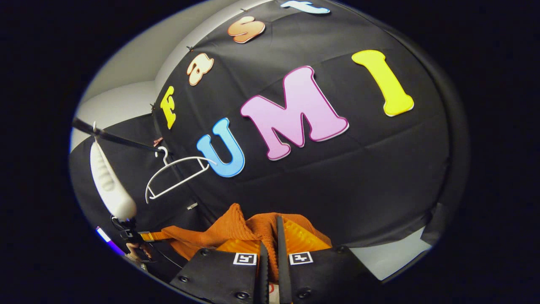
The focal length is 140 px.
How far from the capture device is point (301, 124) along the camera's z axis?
44.5 cm

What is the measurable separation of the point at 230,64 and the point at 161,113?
0.829 m

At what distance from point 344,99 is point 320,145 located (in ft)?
0.651

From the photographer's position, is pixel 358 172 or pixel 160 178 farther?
pixel 160 178

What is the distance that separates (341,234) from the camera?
1.909ft

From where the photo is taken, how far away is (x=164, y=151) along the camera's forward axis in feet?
1.519

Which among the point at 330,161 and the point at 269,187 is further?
the point at 269,187

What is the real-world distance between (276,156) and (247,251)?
0.474 meters

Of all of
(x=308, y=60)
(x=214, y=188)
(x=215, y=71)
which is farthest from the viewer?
(x=214, y=188)

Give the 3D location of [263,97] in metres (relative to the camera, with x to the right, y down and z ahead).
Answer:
(-0.028, -0.245, 0.462)

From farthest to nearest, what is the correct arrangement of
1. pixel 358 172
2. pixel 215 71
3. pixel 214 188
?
1. pixel 214 188
2. pixel 215 71
3. pixel 358 172

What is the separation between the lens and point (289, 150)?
50.5cm

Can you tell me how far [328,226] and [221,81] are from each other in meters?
1.001

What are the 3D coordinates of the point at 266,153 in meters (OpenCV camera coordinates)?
(-0.021, -0.011, 0.554)

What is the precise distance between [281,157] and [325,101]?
290mm

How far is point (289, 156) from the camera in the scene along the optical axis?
1.695 ft

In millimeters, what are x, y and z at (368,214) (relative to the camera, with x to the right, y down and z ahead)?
(472, 321, 465)

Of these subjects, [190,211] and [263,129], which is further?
[190,211]

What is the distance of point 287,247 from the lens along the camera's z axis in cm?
7.6

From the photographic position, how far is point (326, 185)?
49.8 centimetres

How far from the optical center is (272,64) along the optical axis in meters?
0.404

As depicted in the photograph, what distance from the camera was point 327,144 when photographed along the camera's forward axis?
0.436 m

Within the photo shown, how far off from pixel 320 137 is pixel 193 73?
0.823m
